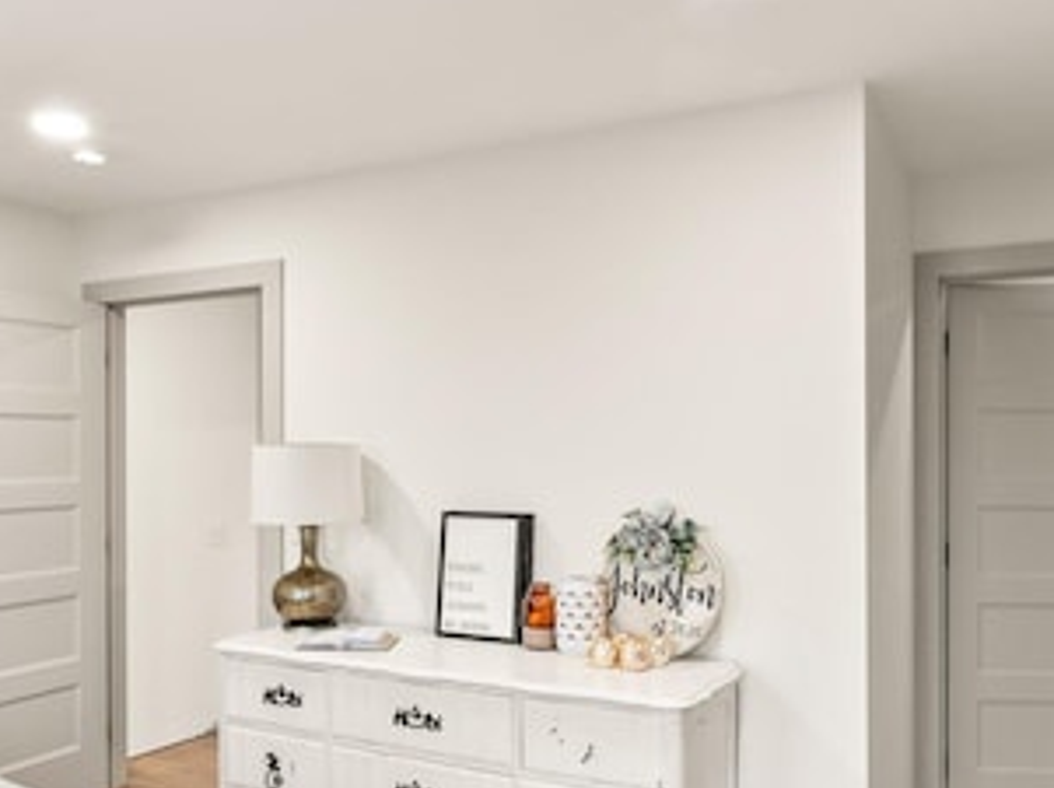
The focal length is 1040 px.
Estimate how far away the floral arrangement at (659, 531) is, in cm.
299.2
